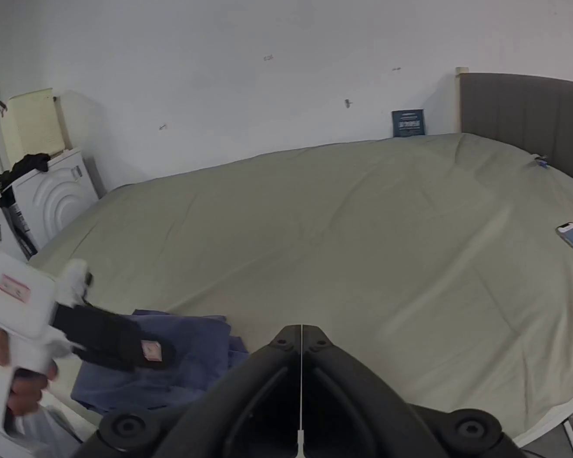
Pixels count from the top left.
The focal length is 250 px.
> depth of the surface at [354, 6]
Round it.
The camera is 32 in from the surface at [354, 6].
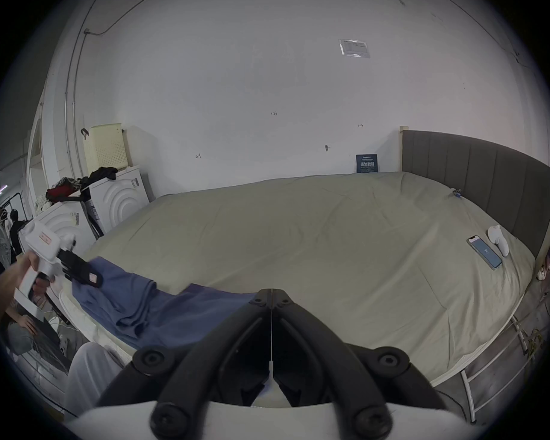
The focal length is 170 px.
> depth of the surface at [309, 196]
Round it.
The camera is 29 in from the surface at [309, 196].
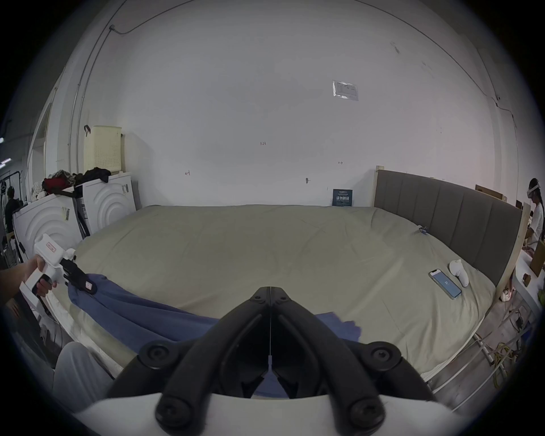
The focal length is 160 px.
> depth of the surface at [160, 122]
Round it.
The camera is 41 in from the surface at [160, 122].
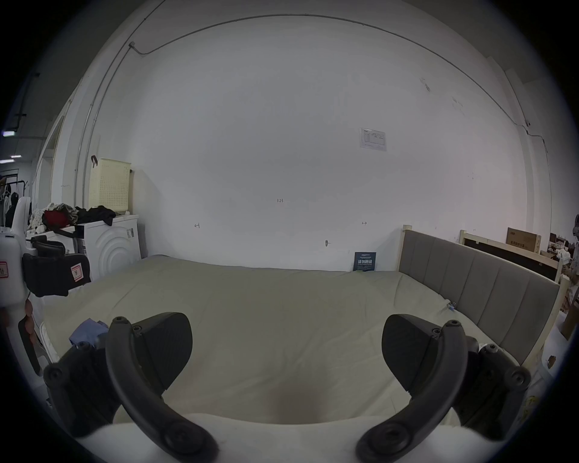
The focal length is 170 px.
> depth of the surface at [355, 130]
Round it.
The camera is 42 in from the surface at [355, 130].
